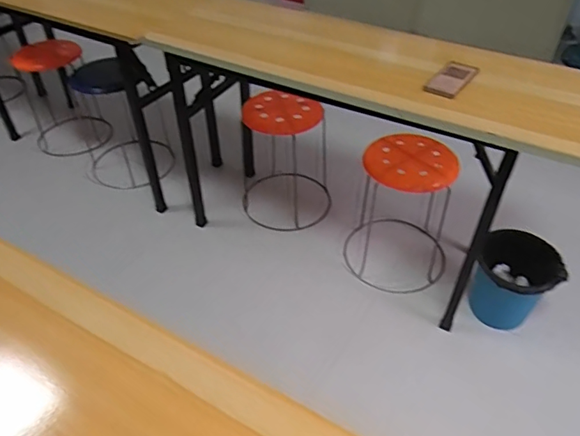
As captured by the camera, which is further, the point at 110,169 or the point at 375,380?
the point at 110,169

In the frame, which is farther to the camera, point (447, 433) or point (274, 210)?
point (274, 210)

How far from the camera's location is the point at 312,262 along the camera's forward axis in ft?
6.353

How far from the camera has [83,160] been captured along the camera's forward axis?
2.629 metres

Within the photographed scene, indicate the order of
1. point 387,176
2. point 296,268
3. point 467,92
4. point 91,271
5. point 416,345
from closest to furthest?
point 467,92 → point 387,176 → point 416,345 → point 296,268 → point 91,271

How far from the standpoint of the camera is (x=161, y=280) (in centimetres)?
208.3

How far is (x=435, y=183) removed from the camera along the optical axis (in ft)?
4.861

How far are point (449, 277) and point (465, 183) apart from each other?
1.148ft

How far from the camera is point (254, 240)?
2040 millimetres

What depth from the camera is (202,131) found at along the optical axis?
235.0 cm

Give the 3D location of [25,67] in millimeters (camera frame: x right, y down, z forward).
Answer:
(-1316, -748, 2418)

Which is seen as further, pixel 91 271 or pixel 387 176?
pixel 91 271

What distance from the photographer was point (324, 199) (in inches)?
83.67

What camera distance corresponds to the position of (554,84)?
4.005ft

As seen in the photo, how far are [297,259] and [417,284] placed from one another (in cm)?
47.8

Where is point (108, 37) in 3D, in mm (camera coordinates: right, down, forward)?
(-609, -604, 1628)

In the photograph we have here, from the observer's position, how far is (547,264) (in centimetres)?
163.4

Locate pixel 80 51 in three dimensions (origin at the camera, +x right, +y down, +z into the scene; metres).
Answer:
(-0.956, -0.760, 2.221)

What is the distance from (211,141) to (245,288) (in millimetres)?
800

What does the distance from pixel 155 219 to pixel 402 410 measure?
4.227 ft

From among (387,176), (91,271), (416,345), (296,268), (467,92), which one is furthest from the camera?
(91,271)

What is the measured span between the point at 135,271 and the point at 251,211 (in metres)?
0.578

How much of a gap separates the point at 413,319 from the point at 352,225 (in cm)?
46.3
